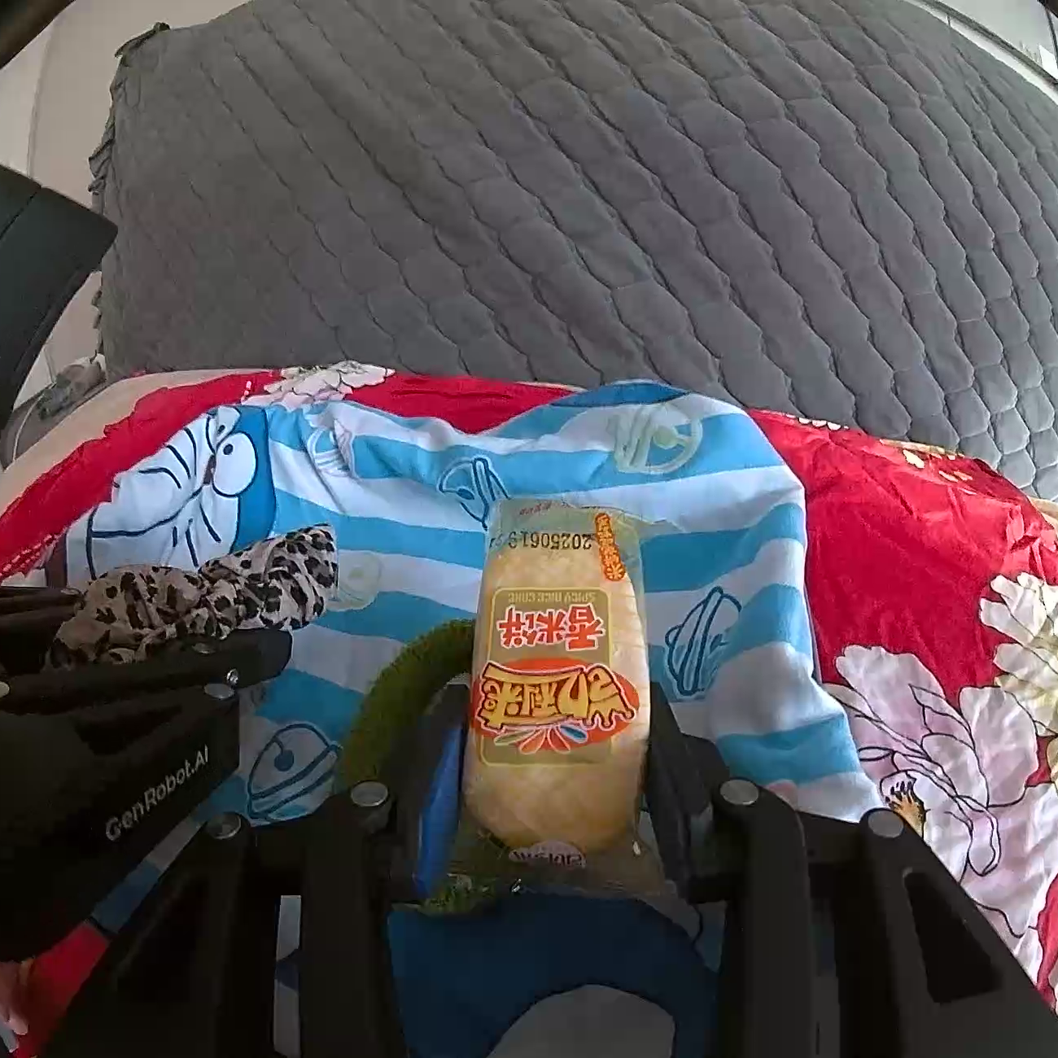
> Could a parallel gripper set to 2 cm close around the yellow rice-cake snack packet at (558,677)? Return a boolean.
false
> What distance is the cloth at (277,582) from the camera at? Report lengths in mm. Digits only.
137
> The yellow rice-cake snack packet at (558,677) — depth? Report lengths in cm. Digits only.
10.3
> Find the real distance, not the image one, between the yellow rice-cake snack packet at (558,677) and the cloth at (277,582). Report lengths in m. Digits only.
0.094
